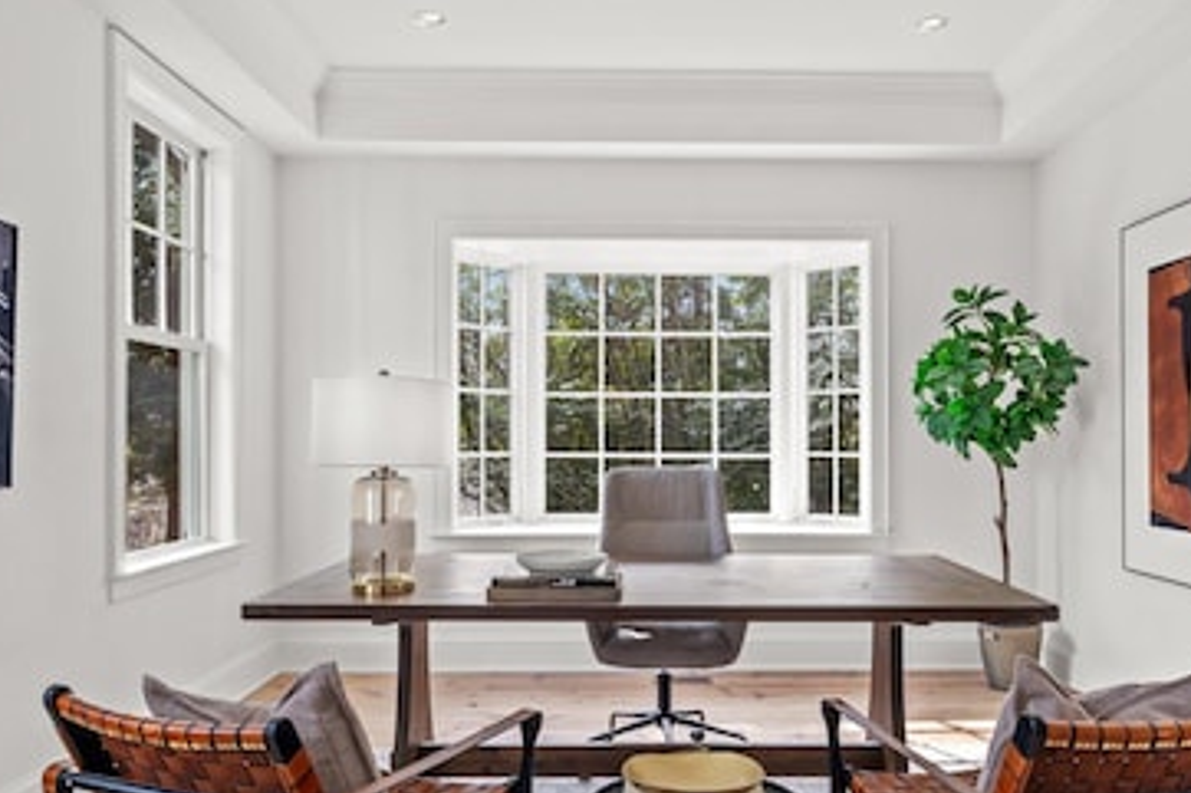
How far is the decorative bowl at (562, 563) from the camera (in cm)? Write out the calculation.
Opposite edges: (517, 565), (608, 565)
Physical size ≈ 24.2 cm
Size in the image = 608 − 517 = 91 px
Focal length ≈ 1060 px
Depth = focal length × physical size ÷ size in the image = 1060 × 24.2 ÷ 91 = 281.9 cm
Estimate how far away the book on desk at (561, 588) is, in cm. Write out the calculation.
Opposite edges: (485, 590), (620, 589)
Physical size ≈ 34.0 cm
Size in the image = √((620 − 485)² + (590 − 589)²) = 135 px
Depth = focal length × physical size ÷ size in the image = 1060 × 34.0 ÷ 135 = 267.0 cm
